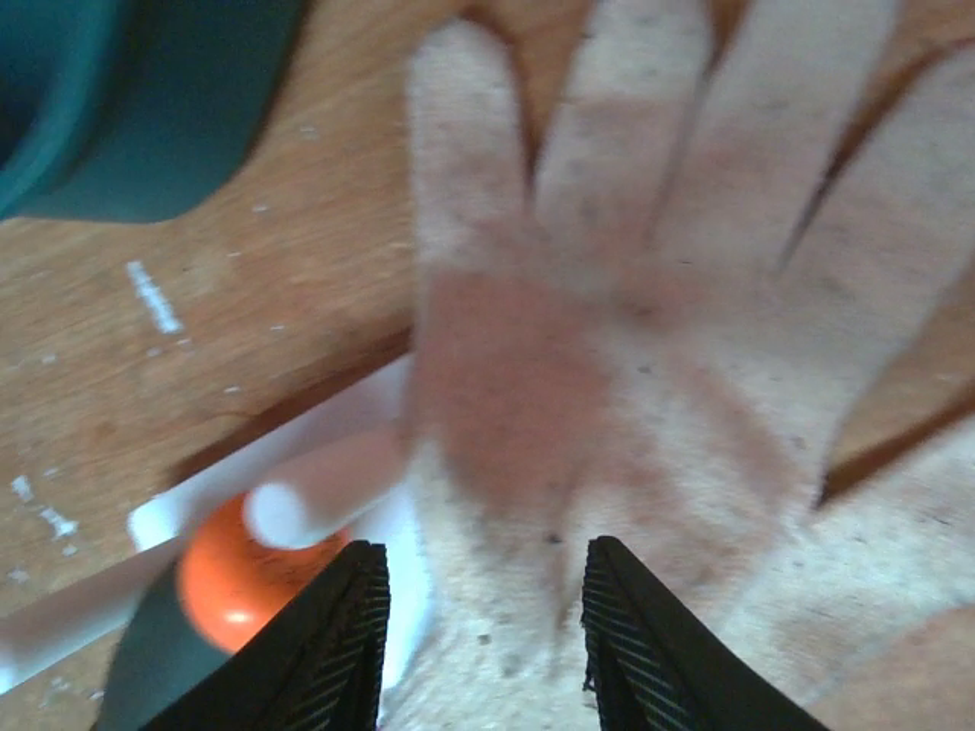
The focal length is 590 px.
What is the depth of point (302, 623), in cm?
6.5
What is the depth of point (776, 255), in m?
0.133
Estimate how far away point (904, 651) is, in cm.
13.3
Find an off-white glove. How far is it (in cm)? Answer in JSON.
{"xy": [655, 328], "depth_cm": 14.1}
